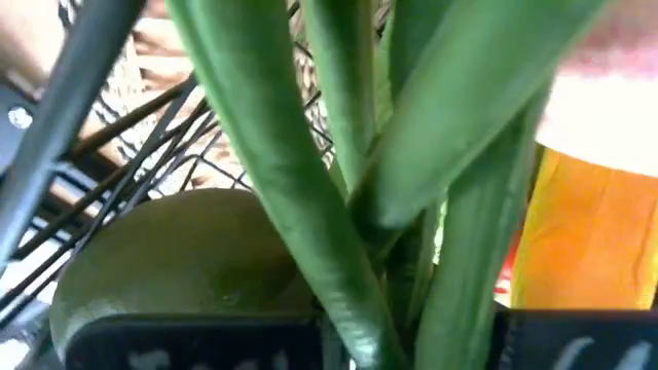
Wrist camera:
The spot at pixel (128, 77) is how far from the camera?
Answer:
Roughly 17.2 cm
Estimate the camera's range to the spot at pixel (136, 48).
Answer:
Roughly 16.4 cm
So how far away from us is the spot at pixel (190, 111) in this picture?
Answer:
Roughly 18.7 cm
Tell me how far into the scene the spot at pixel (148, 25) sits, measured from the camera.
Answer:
Roughly 15.7 cm
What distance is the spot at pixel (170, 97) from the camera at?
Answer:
Roughly 17.9 cm
